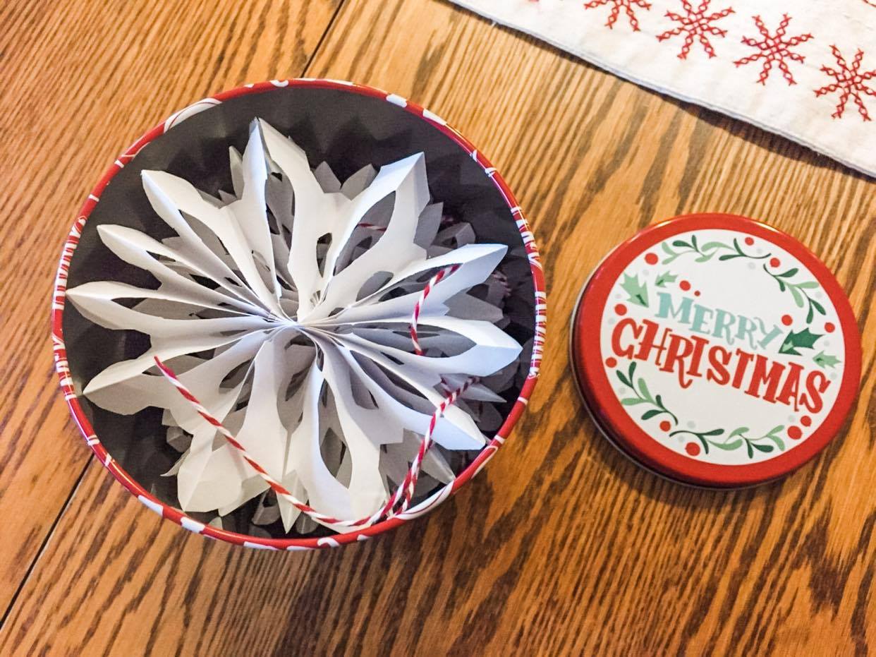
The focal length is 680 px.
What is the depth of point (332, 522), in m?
0.223
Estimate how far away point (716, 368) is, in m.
0.338
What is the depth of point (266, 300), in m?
0.239
